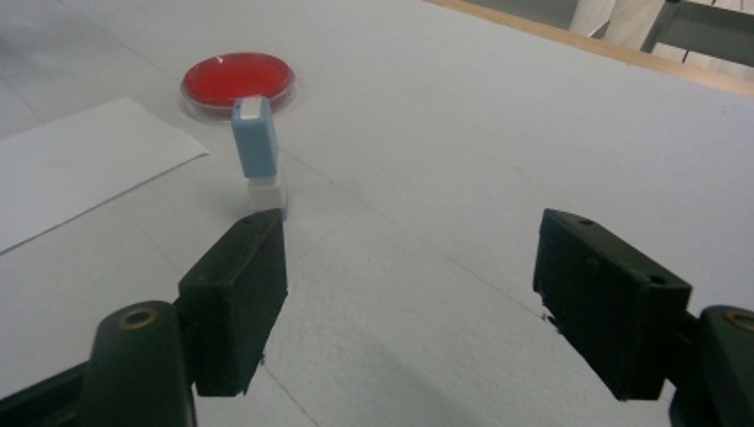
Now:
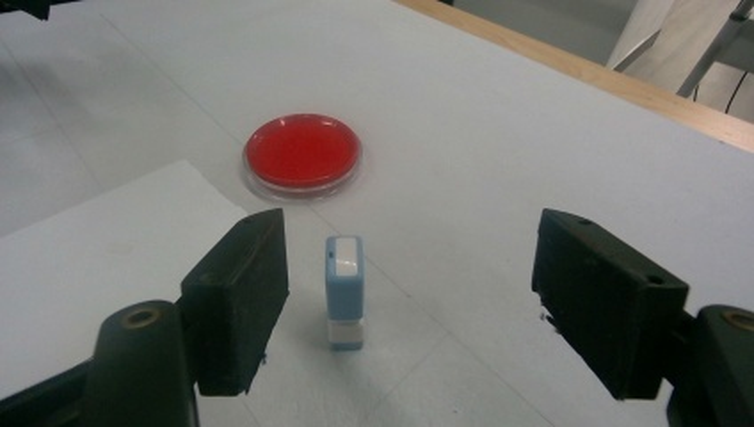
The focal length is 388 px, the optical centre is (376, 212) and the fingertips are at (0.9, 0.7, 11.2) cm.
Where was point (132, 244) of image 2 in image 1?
[72, 160]
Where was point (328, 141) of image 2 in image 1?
[262, 72]
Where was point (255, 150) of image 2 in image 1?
[192, 81]
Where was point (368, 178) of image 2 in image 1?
[303, 102]
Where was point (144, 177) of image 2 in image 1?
[87, 110]
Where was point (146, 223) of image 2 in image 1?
[87, 144]
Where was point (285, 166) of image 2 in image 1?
[221, 91]
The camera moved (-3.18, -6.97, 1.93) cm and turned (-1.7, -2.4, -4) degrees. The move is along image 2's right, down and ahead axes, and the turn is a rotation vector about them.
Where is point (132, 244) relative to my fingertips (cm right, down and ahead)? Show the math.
Match in image 1: (72, 160)
Lens distortion: small
Without the rotation = (72, 160) rotated by (1.7, 2.4, 4) degrees = (101, 130)
Disparity in y = 130 - 244 = -114 px
Pixels from centre = 130 - 212 = -82 px
Depth = (focal length × move down - pixels from centre × move ahead) / disparity = (388 × (-6.97) - (-82) × 1.93) / (-114) = (-2704.36 - (-158.26)) / (-114) = -2546.1 / (-114) = 22.3 cm
Right of the camera = (x - centre x) × depth / focal length = (132 - 376) × 22.3 / 388 = -14.0 cm
Down from the camera = (y - centre y) × depth / focal length = (244 - 212) × 22.3 / 388 = 1.8 cm
Offset = (right, down, depth) - fingertips = (-14.0, 1.8, 22.3) - (0.9, 0.7, 11.2) = (-14.9, 1.1, 11.1) cm
Would the fingertips close on that exact spot? no
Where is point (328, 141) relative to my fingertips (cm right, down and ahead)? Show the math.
Match in image 1: (262, 72)
Lens distortion: small
Without the rotation = (262, 72) rotated by (1.7, 2.4, 4) degrees = (289, 53)
Disparity in y = 53 - 141 = -88 px
Pixels from centre = 53 - 212 = -159 px
Depth = (focal length × move down - pixels from centre × move ahead) / disparity = (388 × (-6.97) - (-159) × 1.93) / (-88) = (-2704.36 - (-306.87)) / (-88) = -2397.49 / (-88) = 27.2 cm
Right of the camera = (x - centre x) × depth / focal length = (328 - 376) × 27.2 / 388 = -3.4 cm
Down from the camera = (y - centre y) × depth / focal length = (141 - 212) × 27.2 / 388 = -5.0 cm
Offset = (right, down, depth) - fingertips = (-3.4, -5.0, 27.2) - (0.9, 0.7, 11.2) = (-4.3, -5.7, 16.0) cm
Would the fingertips close on that exact spot? no
